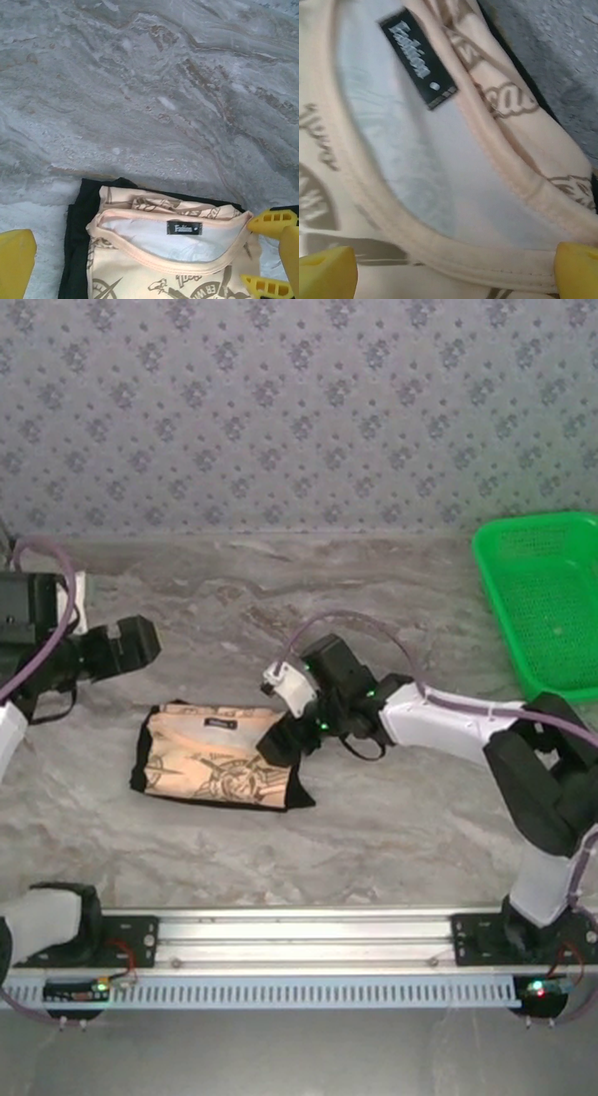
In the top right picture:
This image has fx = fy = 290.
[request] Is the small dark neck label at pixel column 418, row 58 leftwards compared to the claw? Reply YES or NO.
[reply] YES
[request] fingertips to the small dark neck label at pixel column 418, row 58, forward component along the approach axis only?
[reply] Approx. 5.8 centimetres
